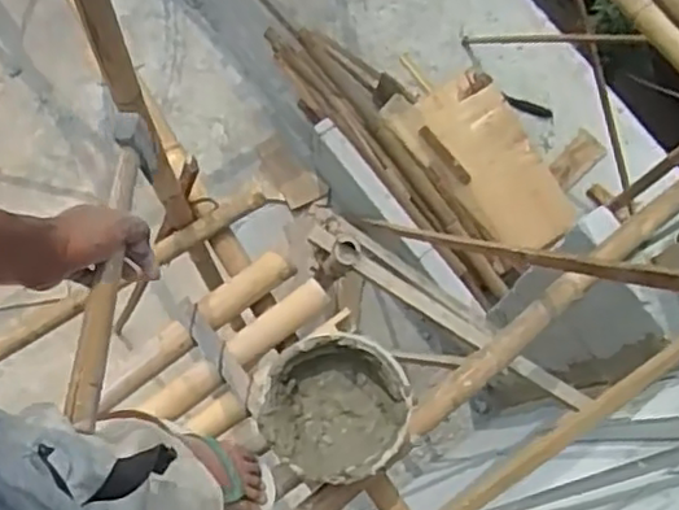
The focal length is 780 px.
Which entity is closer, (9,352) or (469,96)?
(9,352)

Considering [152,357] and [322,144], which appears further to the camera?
[322,144]

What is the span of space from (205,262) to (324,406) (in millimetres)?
531

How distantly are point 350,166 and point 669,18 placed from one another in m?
1.349

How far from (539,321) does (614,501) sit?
435 mm

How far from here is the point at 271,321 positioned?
144.9cm

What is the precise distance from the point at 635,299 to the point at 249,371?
0.785 m

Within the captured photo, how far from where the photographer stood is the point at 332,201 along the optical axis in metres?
2.955

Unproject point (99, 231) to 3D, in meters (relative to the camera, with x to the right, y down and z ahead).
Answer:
(-0.209, -0.020, 0.678)

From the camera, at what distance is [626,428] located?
1378 millimetres

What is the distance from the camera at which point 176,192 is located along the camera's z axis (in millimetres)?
1334

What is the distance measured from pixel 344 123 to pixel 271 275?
1.552 m

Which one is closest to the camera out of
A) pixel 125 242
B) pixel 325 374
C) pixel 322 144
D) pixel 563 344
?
pixel 125 242

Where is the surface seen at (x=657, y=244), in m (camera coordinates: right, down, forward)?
(0.615, -0.019, 1.525)

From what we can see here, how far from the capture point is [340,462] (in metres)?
1.251

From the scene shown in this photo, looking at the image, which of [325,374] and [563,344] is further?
[563,344]

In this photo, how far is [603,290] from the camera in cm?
163.0

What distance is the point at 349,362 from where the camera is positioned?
1.335 metres

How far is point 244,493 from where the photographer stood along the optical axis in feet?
4.365

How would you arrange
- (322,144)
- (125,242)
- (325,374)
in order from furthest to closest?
(322,144), (325,374), (125,242)

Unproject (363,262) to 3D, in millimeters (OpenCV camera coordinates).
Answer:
(54, 18, 1782)

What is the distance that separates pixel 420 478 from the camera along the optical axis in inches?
108.80

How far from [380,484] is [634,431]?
18.18 inches
